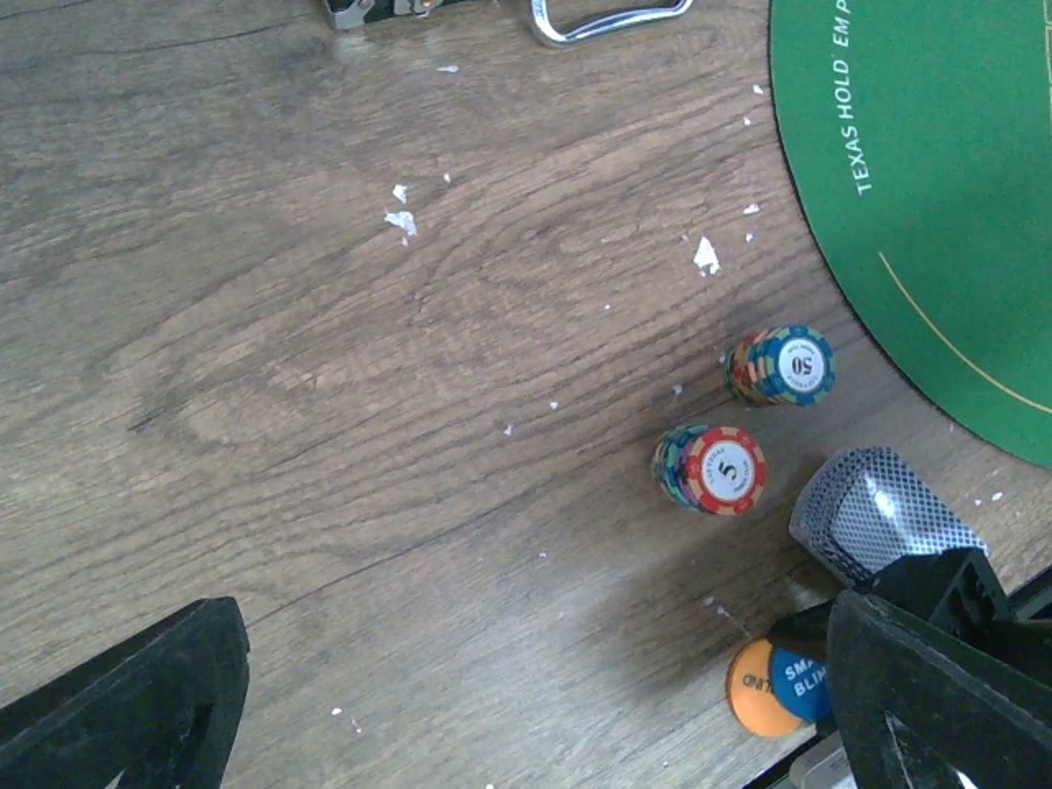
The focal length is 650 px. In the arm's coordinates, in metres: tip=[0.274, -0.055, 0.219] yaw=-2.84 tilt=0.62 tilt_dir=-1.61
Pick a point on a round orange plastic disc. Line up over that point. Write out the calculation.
Round orange plastic disc: pixel (758, 710)
Spot straight below the gripper: (429, 540)
Gap right in the image ≈ 0.167 m
Gap up in the image ≈ -0.090 m
Image right, in the arm's axes = (cos(yaw), sin(yaw)) = (cos(-2.84), sin(-2.84)) = (-0.955, -0.297)
Image up, in the arm's axes = (-sin(yaw), cos(yaw)) = (0.297, -0.955)
Move = gap right × image right + gap up × image up = 0.167 × (-0.955, -0.297) + (-0.090) × (0.297, -0.955) = (-0.186, 0.036) m
Goal = tip + move = (0.274, -0.055) + (-0.186, 0.036) = (0.088, -0.019) m
Distance to move = √((-0.186)² + 0.036²) = 0.189 m
Lined up before moving (within 0.02 m)? 0.189 ≥ 0.02, so no
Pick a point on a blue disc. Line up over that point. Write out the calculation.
Blue disc: pixel (798, 678)
Spot straight below the gripper: (429, 540)
Gap right in the image ≈ 0.187 m
Gap up in the image ≈ -0.074 m
Image right, in the arm's axes = (cos(yaw), sin(yaw)) = (cos(-2.84), sin(-2.84)) = (-0.955, -0.297)
Image up, in the arm's axes = (-sin(yaw), cos(yaw)) = (0.297, -0.955)
Move = gap right × image right + gap up × image up = 0.187 × (-0.955, -0.297) + (-0.074) × (0.297, -0.955) = (-0.201, 0.015) m
Goal = tip + move = (0.274, -0.055) + (-0.201, 0.015) = (0.073, -0.040) m
Distance to move = √((-0.201)² + 0.015²) = 0.202 m
Lined up before moving (within 0.02 m)? 0.202 ≥ 0.02, so no
